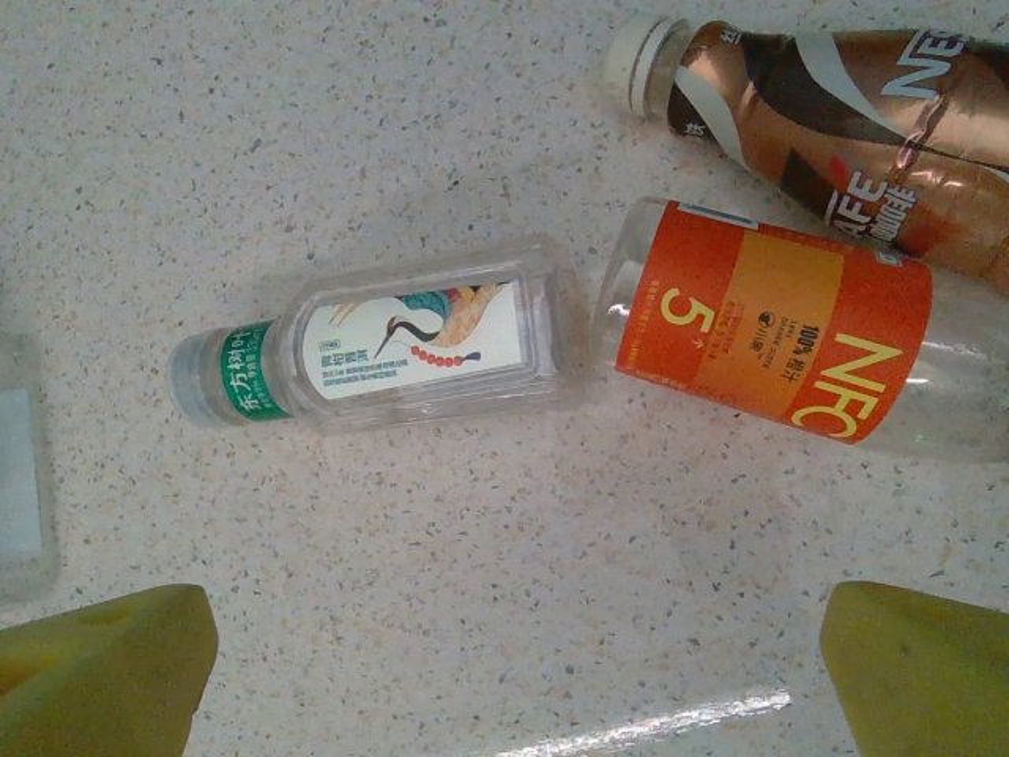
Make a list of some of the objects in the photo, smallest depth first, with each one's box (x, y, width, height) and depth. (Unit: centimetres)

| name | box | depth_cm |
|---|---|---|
| clear plastic container | [591, 199, 418, 263] | 16.4 |
| clear plastic container | [167, 237, 418, 197] | 19.1 |
| clear plastic container | [0, 333, 58, 271] | 32.6 |

